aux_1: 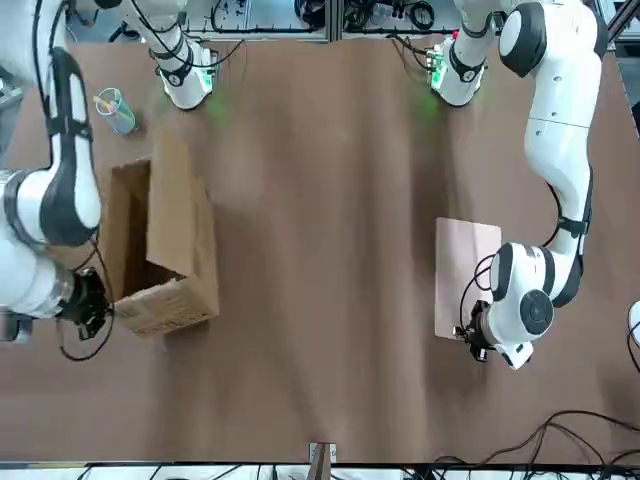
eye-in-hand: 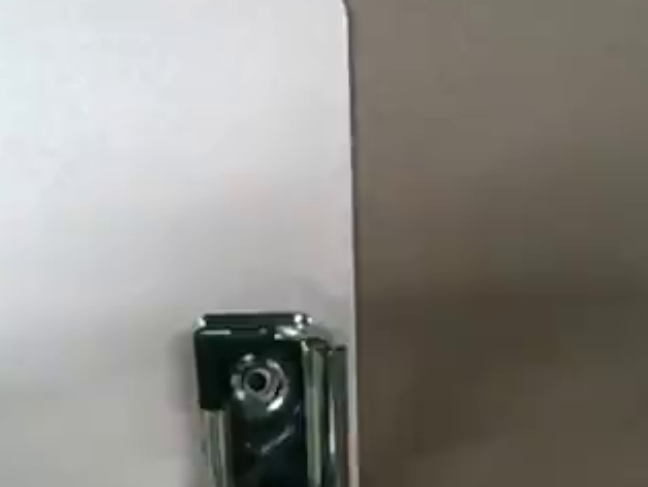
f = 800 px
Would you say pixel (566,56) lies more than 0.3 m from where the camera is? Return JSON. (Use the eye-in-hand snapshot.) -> {"answer": false}
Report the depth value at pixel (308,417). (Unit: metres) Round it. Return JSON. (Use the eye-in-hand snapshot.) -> {"answer_m": 0.13}
